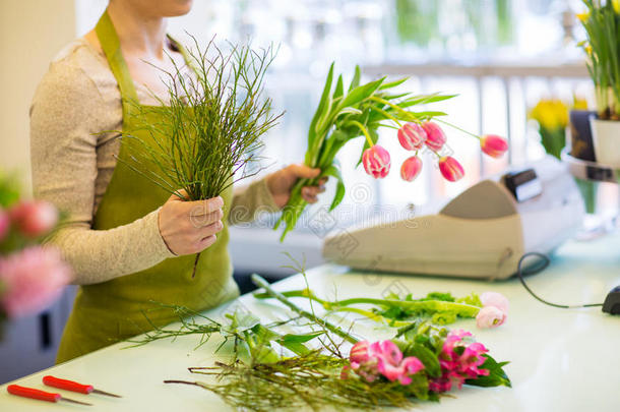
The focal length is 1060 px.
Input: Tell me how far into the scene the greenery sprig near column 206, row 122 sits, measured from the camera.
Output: 141.5 cm
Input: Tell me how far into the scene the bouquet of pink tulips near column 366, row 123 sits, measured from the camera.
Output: 164.4 cm
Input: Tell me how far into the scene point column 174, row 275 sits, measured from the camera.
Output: 163.5 cm
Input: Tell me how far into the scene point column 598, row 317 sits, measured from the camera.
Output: 159.2 cm
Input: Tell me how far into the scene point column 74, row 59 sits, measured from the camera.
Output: 156.4 cm
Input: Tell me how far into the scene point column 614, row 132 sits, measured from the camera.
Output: 181.7 cm
